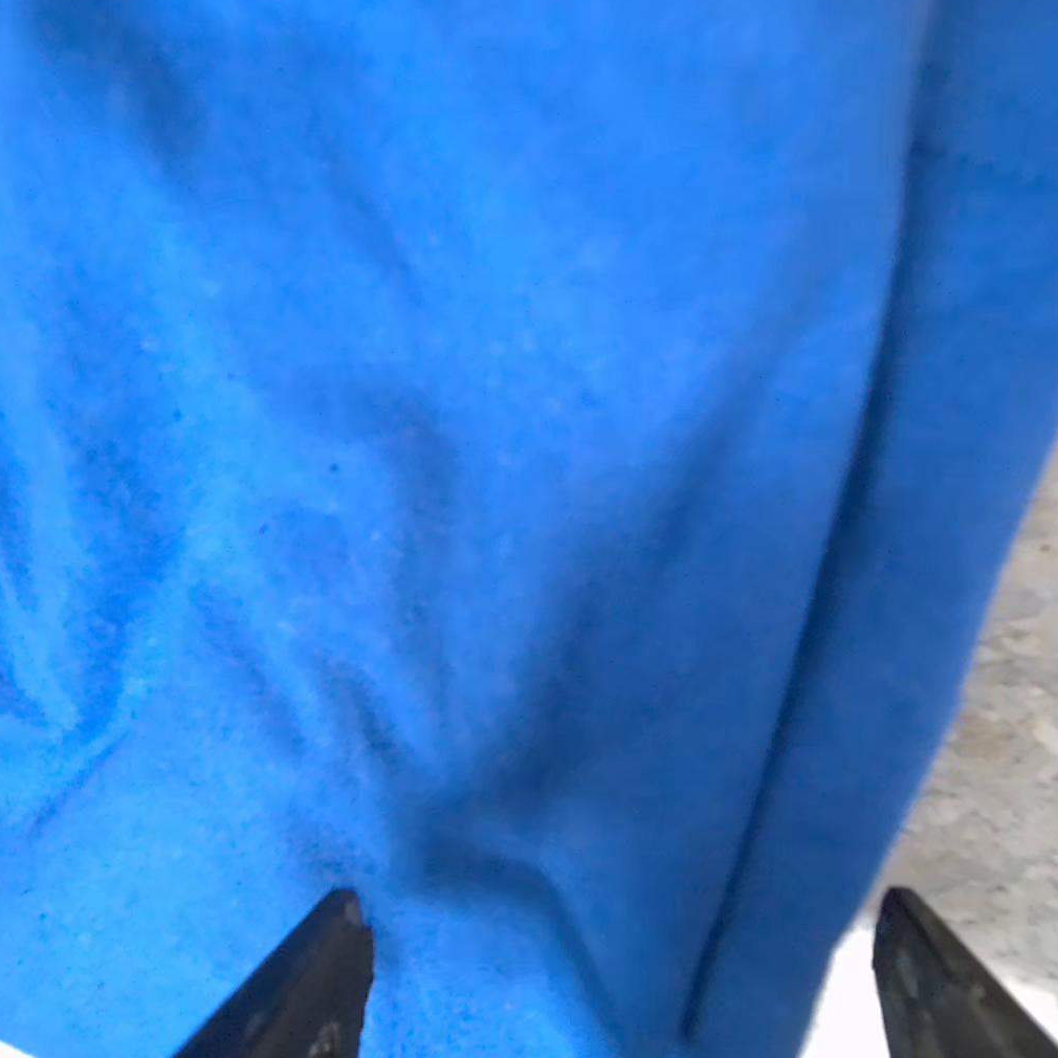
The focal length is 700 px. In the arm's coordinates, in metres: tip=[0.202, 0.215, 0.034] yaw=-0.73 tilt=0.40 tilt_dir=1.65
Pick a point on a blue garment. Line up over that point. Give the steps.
Blue garment: pixel (365, 337)
Going straight down, the gripper lands at: (610, 895)
Error right in the image ≈ -0.029 m
Error up in the image ≈ 0.072 m
Image right, in the arm's axes = (cos(yaw), sin(yaw)) = (cos(-0.73), sin(-0.73)) = (0.745, -0.667)
Image up, in the arm's axes = (-sin(yaw), cos(yaw)) = (0.667, 0.745)
Move = error right * image right + error up * image up = -0.029 * (0.745, -0.667) + 0.072 * (0.667, 0.745) = (0.026, 0.073) m
Goal = tip + move = (0.202, 0.215) + (0.026, 0.073) = (0.228, 0.288) m
Distance to move = sqrt(0.026^2 + 0.073^2) = 0.077 m
Already lined up (within 0.02 m)? 0.077 >= 0.02, so no
